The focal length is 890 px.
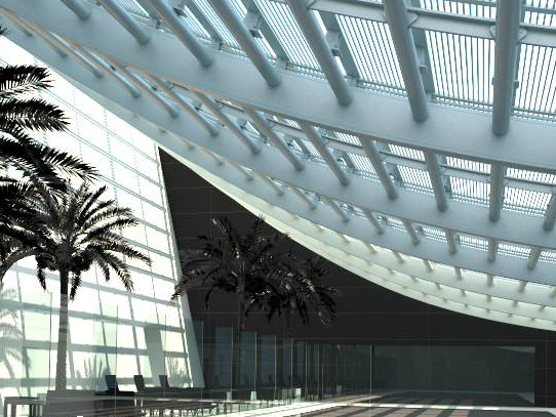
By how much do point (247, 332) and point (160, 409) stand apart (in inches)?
313

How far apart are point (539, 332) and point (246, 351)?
17804mm

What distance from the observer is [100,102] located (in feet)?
84.8

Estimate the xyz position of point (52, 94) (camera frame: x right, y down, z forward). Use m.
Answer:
(-8.44, -4.20, 34.16)

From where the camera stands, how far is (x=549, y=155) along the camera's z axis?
35.5 ft

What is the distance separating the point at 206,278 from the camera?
29985mm

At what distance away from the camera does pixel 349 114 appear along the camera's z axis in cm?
1143

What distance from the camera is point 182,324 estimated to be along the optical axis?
21536 mm

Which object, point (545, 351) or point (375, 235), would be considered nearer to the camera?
point (375, 235)

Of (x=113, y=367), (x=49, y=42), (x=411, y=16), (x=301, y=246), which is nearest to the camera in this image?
(x=411, y=16)

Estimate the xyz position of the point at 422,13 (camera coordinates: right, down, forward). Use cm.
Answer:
(127, -170, 839)

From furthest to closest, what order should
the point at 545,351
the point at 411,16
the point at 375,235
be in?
the point at 545,351, the point at 375,235, the point at 411,16

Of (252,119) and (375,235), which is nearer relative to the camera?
(252,119)

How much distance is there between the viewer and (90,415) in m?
16.2

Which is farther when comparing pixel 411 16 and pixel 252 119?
pixel 252 119

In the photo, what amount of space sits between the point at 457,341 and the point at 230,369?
17.9 meters

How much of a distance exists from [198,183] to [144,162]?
330 cm

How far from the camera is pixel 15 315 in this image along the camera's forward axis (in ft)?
45.3

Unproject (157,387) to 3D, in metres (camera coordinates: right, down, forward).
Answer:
(-2.71, 4.02, 19.71)

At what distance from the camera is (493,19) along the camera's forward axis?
8171mm

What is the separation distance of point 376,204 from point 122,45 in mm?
6733

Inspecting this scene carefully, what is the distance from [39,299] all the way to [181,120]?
5.49 m

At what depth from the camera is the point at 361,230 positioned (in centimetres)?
2350
